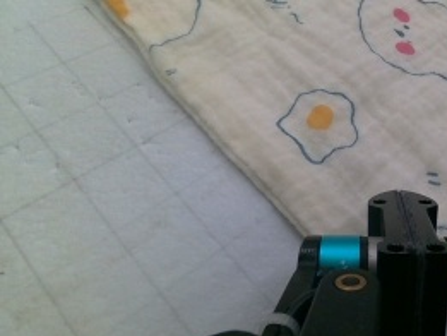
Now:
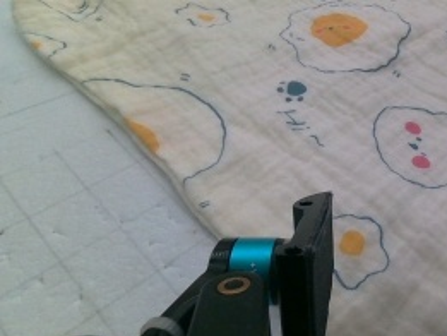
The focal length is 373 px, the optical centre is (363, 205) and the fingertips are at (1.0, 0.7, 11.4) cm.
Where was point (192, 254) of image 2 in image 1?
[171, 133]
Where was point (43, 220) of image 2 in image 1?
[18, 90]
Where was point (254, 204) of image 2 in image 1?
[223, 77]
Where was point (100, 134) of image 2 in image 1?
[77, 10]
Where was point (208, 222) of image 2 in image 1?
[176, 92]
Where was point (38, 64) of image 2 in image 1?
out of view
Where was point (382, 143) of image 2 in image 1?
[366, 23]
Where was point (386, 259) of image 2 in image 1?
[355, 135]
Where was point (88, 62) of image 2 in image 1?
out of view
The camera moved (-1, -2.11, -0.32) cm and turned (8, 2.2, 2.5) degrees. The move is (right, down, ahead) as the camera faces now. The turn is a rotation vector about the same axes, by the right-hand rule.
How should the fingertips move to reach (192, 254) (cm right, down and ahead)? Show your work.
In image 1: (171, 133)
Lens distortion: small
With the camera's turn undone = (171, 133) rotated by (-8, -2.2, -2.5) degrees = (154, 194)
Parallax in y = 194 - 254 = -60 px
Pixels from centre = 194 - 205 = -11 px
Depth = (focal length * move down - pixels from centre * move ahead) / parallax = (373 * (-2.11) - (-11) * (-0.32)) / (-60) = (-787.03 - 3.52) / (-60) = -790.55 / (-60) = 13.2 cm
Right of the camera = (x - centre x) * depth / focal length = (192 - 363) * 13.2 / 373 = -6.1 cm
Down from the camera = (y - centre y) * depth / focal length = (254 - 205) * 13.2 / 373 = 1.7 cm
Offset = (right, down, depth) - fingertips = (-6.1, 1.7, 13.2) - (1.0, 0.7, 11.4) = (-7.1, 1.0, 1.8) cm
If I closed now, would that point be between the fingertips? no
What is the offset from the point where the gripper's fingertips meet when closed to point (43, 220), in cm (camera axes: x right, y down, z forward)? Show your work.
In image 1: (18, 90)
Lens distortion: small
With the camera's turn undone = (18, 90) rotated by (-8, -2.2, -2.5) degrees = (-2, 157)
Parallax in y = 157 - 220 = -63 px
Pixels from centre = 157 - 205 = -48 px
Depth = (focal length * move down - pixels from centre * move ahead) / parallax = (373 * (-2.11) - (-48) * (-0.32)) / (-63) = (-787.03 - 15.36) / (-63) = -802.39 / (-63) = 12.7 cm
Right of the camera = (x - centre x) * depth / focal length = (43 - 363) * 12.7 / 373 = -10.9 cm
Down from the camera = (y - centre y) * depth / focal length = (220 - 205) * 12.7 / 373 = 0.5 cm
Offset = (right, down, depth) - fingertips = (-10.9, 0.5, 12.7) - (1.0, 0.7, 11.4) = (-11.9, -0.2, 1.3) cm
If I closed now, would that point be between the fingertips? no
